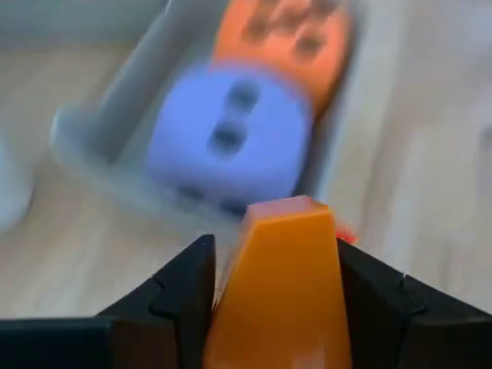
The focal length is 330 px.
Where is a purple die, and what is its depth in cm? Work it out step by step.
Pixel: (228, 145)
Opposite edges: (161, 109), (304, 160)
Apparent span = sqrt((304 - 161)^2 + (160 - 109)^2) = 152 px
Real span ≈ 8.0 cm
Distance = focal length * real span / apparent span = 330 * 8.0 / 152 = 17.4 cm
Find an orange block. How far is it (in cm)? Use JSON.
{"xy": [278, 328], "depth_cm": 8.2}
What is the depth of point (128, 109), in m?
0.23
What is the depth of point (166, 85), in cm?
27.6
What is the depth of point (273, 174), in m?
0.17
